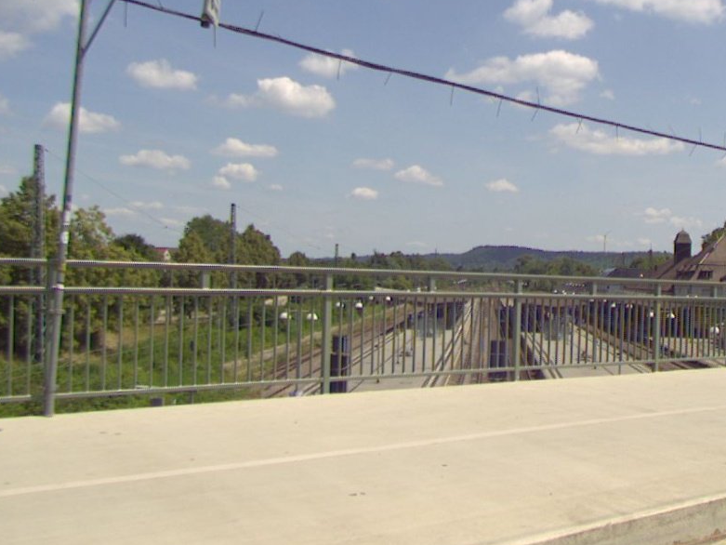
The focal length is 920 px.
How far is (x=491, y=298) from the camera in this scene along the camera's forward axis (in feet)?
34.1

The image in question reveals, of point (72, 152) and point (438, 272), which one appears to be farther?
point (438, 272)

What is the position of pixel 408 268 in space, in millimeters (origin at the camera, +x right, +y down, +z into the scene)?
(506, -46, 9718)

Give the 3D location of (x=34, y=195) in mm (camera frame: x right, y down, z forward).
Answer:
(-20849, -4756, 63139)

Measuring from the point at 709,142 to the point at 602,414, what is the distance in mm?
6807

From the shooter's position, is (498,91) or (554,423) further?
(498,91)

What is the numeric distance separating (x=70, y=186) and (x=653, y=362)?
25.4 feet

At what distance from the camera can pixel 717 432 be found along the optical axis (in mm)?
7441

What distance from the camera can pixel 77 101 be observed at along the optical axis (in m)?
7.85

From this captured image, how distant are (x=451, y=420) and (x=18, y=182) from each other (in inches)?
2748

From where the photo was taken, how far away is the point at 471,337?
10.2 m

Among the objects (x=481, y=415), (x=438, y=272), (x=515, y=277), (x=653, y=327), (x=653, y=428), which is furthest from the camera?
(x=653, y=327)

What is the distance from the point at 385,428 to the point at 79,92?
3573mm

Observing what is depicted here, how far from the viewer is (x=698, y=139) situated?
44.1 feet

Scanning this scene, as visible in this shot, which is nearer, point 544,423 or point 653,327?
point 544,423

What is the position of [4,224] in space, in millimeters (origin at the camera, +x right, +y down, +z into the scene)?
(-25307, -3309, 70271)

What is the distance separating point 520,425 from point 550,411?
0.92 m

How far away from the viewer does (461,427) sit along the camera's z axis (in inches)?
297

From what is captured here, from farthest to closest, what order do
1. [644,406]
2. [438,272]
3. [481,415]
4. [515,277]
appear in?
[515,277] > [438,272] > [644,406] > [481,415]

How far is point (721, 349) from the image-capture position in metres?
12.8

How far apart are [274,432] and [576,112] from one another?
261 inches

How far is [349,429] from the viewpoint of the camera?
24.2ft

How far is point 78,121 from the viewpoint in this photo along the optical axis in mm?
7856
